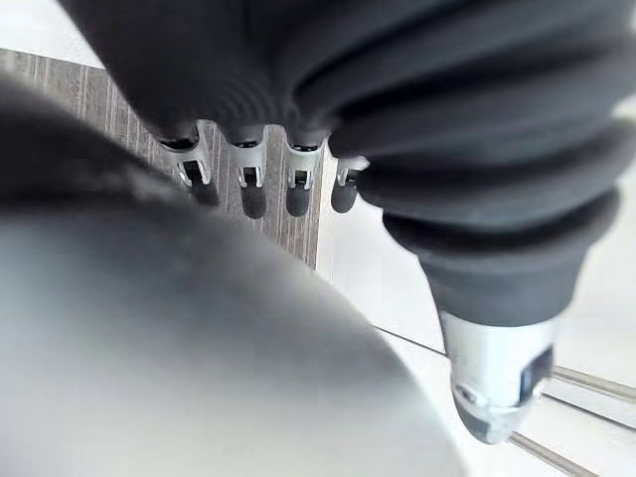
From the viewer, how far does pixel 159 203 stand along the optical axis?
3.65 inches

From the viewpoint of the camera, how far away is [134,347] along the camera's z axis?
64 mm

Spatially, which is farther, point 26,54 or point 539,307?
point 26,54

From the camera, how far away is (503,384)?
0.06 metres

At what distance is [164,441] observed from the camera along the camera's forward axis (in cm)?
5.6

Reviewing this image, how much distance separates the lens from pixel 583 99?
0.147 ft

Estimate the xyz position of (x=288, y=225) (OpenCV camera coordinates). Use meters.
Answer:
(-0.082, -0.048, 0.654)

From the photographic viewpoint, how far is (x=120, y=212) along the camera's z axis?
8.5 cm

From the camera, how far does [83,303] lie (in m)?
0.07

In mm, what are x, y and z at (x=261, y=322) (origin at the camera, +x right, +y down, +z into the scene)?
(-13, 15, 60)

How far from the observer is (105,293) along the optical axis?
0.07 meters

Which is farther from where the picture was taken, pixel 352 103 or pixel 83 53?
pixel 83 53

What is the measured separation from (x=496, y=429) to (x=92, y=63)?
70.8cm

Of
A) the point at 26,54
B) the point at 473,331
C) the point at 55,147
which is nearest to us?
the point at 473,331

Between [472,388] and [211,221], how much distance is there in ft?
0.24

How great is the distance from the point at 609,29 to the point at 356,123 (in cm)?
4.0

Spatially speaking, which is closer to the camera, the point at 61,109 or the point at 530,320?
the point at 530,320

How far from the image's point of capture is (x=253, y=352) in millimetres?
55

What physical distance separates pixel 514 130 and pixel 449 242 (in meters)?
0.02

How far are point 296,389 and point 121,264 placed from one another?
0.06 meters

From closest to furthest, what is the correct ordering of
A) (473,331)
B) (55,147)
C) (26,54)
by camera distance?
(473,331) < (55,147) < (26,54)

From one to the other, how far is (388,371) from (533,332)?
0.123 ft

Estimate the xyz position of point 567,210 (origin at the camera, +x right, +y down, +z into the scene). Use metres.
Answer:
(0.045, -0.007, 0.055)
